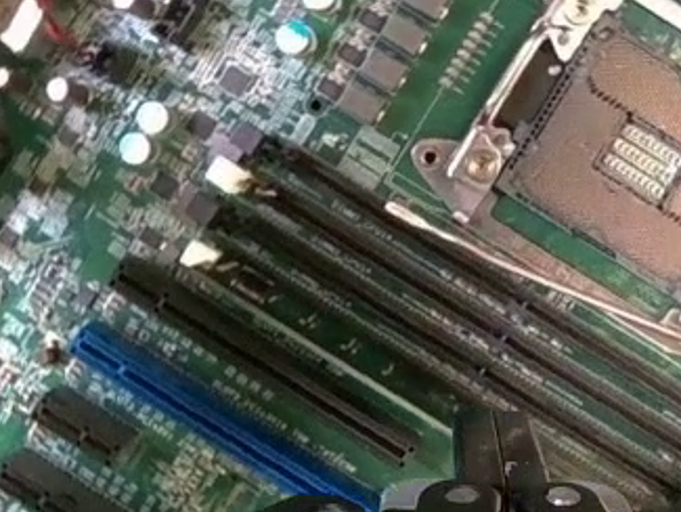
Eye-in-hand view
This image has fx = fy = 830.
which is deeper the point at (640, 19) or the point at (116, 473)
point at (116, 473)

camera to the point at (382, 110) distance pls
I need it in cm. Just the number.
21.0

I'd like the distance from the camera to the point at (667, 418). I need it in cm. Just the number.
20.8

